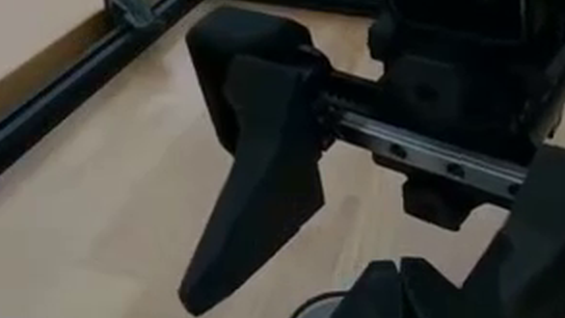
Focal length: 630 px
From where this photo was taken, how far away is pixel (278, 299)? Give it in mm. 301 millimeters
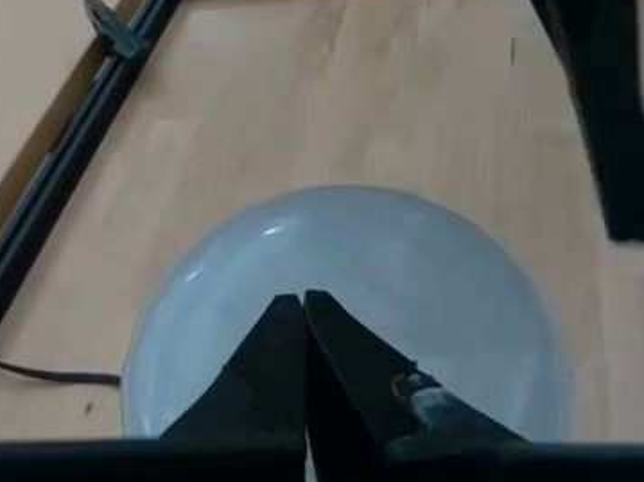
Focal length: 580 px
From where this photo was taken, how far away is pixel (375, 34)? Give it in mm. 404 millimeters
